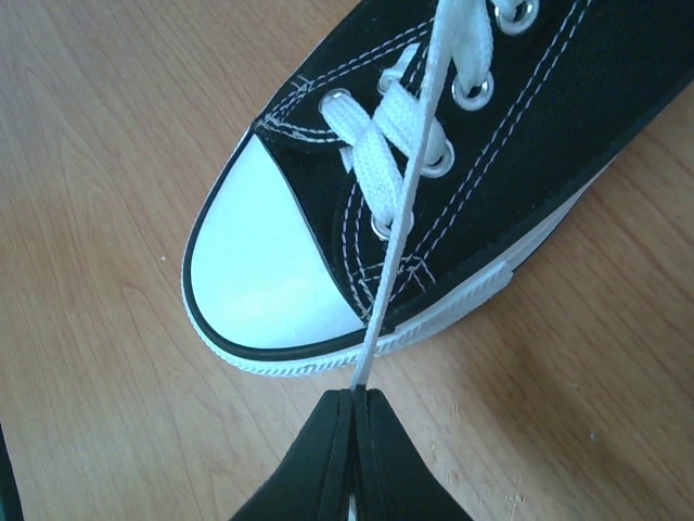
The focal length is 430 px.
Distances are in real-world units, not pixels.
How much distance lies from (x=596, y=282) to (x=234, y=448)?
0.444 feet

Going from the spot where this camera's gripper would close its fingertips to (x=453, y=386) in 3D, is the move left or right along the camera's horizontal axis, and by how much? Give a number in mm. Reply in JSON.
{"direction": "right", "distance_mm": 30}

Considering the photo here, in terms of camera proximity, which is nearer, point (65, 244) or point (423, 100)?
point (423, 100)

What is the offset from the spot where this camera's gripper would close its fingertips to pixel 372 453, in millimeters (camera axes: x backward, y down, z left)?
(31, -5, -3)

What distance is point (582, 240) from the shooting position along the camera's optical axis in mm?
112

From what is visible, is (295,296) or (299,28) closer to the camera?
(295,296)

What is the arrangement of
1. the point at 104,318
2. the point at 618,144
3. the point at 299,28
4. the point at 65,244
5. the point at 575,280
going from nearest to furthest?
the point at 618,144 → the point at 575,280 → the point at 299,28 → the point at 104,318 → the point at 65,244

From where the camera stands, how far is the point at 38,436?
21.9 cm

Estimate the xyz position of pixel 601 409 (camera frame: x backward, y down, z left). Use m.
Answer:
(-0.107, 0.038, -0.064)

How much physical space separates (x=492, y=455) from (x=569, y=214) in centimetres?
7.0

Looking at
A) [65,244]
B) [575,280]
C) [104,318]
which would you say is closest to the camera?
[575,280]

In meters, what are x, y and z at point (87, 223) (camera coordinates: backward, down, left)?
(-0.217, -0.019, 0.134)

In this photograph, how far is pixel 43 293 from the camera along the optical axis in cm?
22.9

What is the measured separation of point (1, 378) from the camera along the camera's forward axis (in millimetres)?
241

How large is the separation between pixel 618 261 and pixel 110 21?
0.263 metres

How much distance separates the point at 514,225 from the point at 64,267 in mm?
227

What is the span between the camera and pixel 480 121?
9.3 cm

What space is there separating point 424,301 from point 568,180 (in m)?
0.041

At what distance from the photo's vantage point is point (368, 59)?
4.59 inches

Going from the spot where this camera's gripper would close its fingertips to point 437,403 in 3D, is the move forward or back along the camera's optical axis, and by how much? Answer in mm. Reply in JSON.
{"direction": "forward", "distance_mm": 31}

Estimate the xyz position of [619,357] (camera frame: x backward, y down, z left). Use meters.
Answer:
(-0.106, 0.025, -0.068)

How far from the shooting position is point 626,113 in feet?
0.284

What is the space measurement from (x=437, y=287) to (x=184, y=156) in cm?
13.8

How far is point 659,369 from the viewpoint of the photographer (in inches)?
4.01

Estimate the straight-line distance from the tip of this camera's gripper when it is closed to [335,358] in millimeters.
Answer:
18

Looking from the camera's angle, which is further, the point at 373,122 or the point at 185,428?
the point at 185,428

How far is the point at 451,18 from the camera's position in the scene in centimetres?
8.1
